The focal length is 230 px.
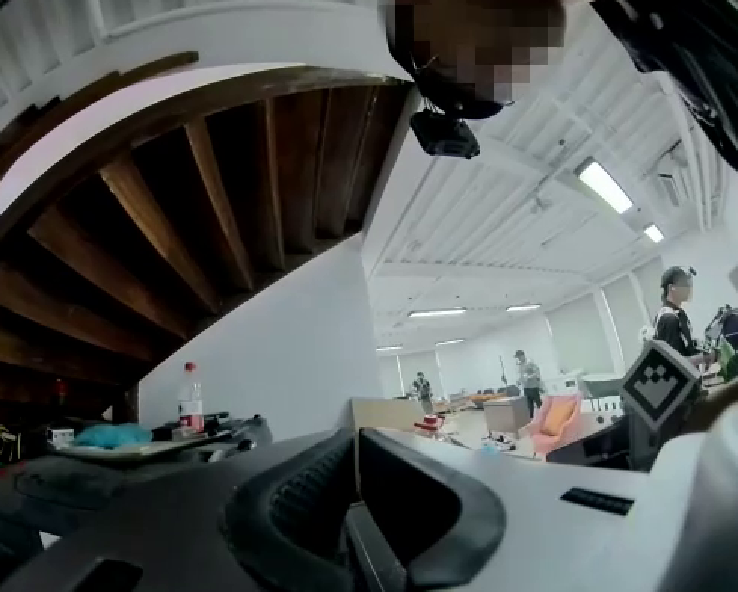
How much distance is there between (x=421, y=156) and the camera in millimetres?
1227

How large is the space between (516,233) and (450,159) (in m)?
1.540

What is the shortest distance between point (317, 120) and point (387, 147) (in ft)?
2.045

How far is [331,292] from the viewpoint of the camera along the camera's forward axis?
5.718 feet

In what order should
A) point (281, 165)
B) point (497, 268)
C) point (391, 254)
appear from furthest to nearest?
point (497, 268)
point (391, 254)
point (281, 165)

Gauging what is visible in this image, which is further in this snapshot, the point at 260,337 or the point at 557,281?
the point at 557,281

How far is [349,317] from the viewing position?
5.675 feet

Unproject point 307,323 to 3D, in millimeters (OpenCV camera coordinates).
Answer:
(-444, 198, 1586)

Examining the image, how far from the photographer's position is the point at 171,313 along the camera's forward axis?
3.466 feet

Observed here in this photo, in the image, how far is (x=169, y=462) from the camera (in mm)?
273

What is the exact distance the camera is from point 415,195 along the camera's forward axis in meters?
1.523

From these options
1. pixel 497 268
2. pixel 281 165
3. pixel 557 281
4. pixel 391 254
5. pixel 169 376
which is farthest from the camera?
pixel 557 281

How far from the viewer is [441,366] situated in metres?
4.834

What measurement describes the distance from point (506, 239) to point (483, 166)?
131.1 cm

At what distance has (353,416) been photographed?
137.0 centimetres

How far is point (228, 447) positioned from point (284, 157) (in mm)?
1152

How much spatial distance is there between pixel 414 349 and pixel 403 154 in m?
4.154

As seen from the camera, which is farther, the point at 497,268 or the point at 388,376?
the point at 388,376

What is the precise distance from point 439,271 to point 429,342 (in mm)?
2218

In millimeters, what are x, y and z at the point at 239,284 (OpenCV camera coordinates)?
(-847, -86, 1366)

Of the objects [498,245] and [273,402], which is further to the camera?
[498,245]

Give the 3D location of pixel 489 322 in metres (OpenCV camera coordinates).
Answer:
(2.729, 0.561, 4.813)

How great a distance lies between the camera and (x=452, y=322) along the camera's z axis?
4475mm
